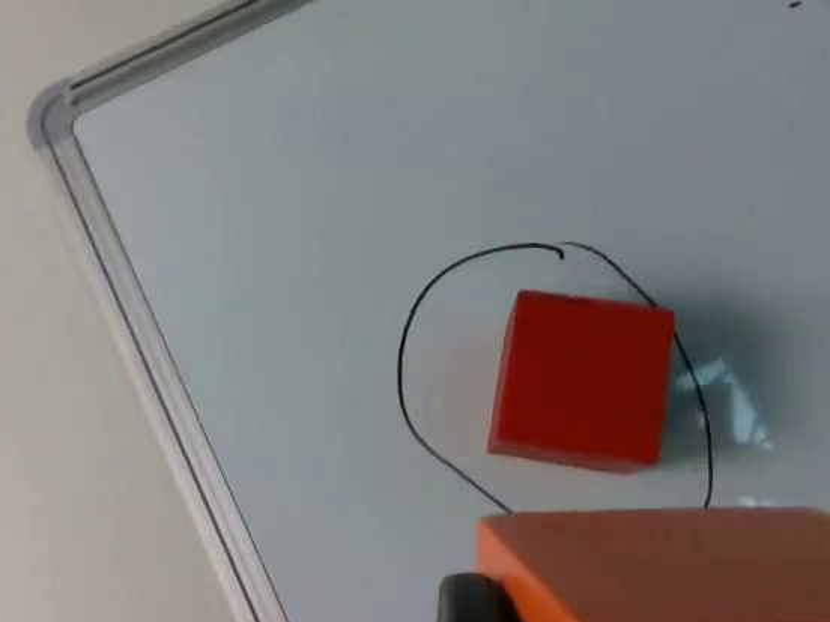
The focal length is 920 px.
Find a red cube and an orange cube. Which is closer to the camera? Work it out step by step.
Red cube: pixel (581, 391), depth ≈ 29.6 cm
Orange cube: pixel (660, 615), depth ≈ 9.4 cm
Compare the depths: 9.4 < 29.6
Answer: orange cube
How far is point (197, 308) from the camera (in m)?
0.374
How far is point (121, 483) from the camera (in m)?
0.364
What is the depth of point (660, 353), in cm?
29.7
